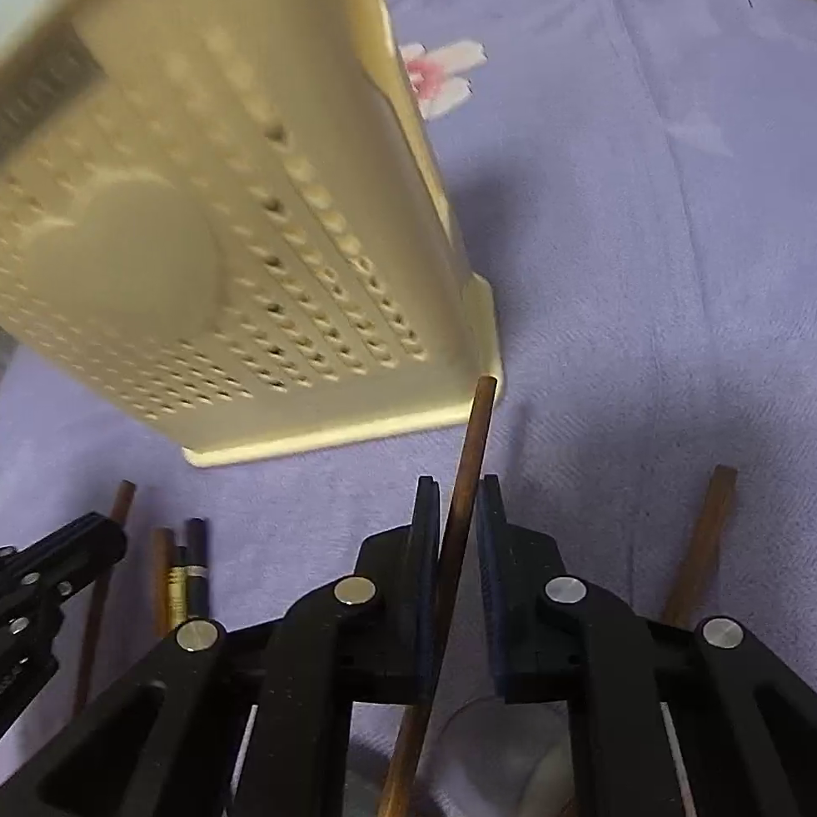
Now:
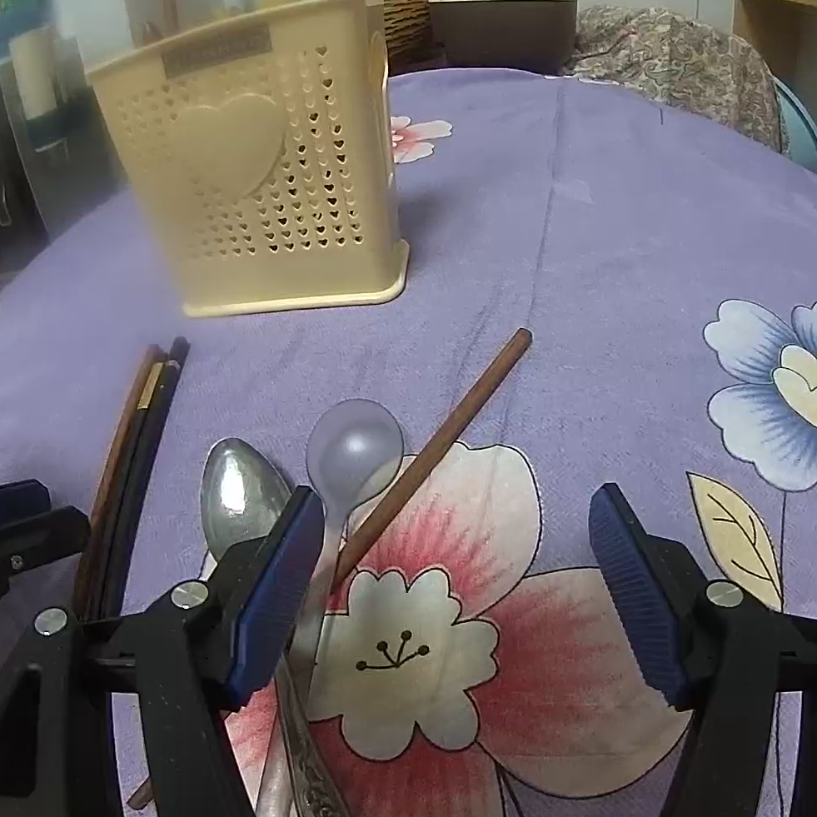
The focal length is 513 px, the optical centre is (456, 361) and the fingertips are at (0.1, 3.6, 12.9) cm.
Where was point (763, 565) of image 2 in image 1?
out of view
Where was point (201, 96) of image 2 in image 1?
[36, 204]
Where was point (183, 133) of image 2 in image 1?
[45, 274]
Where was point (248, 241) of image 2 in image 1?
[232, 382]
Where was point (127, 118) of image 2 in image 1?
out of view
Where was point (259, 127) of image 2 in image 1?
[168, 234]
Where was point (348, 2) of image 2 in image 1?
out of view
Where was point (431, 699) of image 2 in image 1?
out of view
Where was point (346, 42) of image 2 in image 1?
out of view
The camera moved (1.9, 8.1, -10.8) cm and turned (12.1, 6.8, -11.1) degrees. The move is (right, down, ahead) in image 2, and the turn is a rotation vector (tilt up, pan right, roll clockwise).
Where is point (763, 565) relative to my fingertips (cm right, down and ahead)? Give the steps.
Match in image 1: out of view, so can't triangulate
Depth by eye ≈ 14.1 cm
Right of the camera ≈ 10.4 cm
Down from the camera ≈ 6.9 cm
Offset = (right, down, depth) - fingertips = (10.4, 6.9, 14.1) - (0.1, 3.6, 12.9) = (10.3, 3.3, 1.2) cm
Between the fingers? no
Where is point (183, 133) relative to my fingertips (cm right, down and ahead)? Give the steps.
Match in image 1: (45, 274)
Lens distortion: noticeable, but triangulation still works here
With the camera's turn undone = (45, 274) rotated by (-12.1, -6.8, 11.1) degrees = (-33, 290)
Shift in x = -33 - 183 = -216 px
Pixels from centre = -33 - 456 = -489 px
Depth = (focal length * move right - pixels from centre * move ahead) / shift = (513 * 1.9 - (-489) * (-10.8)) / (-216) = (974.7 - 5281.2) / (-216) = -4306.5 / (-216) = 19.9 cm
Right of the camera ≈ -12.8 cm
Down from the camera ≈ -10.7 cm
Offset = (right, down, depth) - fingertips = (-12.8, -10.7, 19.9) - (0.1, 3.6, 12.9) = (-12.9, -14.3, 7.0) cm
Between the fingers? no
